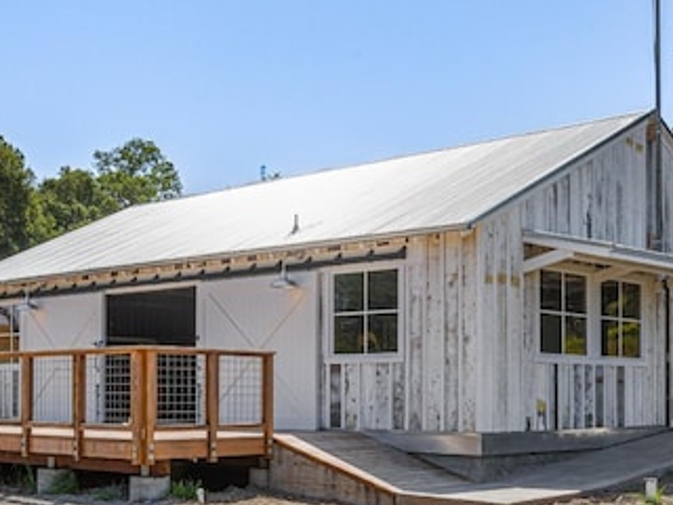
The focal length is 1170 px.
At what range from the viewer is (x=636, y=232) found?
15242mm

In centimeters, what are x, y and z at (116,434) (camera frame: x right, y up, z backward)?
(-218, -181, -1173)

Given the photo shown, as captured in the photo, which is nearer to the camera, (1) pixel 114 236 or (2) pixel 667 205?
(2) pixel 667 205

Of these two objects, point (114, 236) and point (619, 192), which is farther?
point (114, 236)

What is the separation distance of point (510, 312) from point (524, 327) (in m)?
0.36

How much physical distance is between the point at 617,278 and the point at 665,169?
205 cm

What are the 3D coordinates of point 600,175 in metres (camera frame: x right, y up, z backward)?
(3.30, 0.96, -14.58)

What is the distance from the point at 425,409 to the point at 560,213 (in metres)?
2.92

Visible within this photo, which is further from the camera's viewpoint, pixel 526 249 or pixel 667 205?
pixel 667 205

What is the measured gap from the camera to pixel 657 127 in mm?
15594

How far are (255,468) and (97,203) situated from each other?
3777 centimetres

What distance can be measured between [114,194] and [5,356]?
3805 cm

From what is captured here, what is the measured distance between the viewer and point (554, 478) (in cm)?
1207

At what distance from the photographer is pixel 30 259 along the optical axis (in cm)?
1960

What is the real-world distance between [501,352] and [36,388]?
8.21 metres

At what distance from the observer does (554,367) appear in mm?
13646

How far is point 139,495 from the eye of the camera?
11.5 m

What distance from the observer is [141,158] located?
57186 millimetres

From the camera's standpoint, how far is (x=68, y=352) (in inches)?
470

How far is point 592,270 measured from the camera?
1439cm

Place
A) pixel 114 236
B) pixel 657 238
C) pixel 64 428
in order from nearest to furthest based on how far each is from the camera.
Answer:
pixel 64 428, pixel 657 238, pixel 114 236

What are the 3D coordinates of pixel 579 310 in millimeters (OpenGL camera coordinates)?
(2959, -703, -14226)

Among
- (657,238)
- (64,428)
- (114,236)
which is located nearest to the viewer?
(64,428)
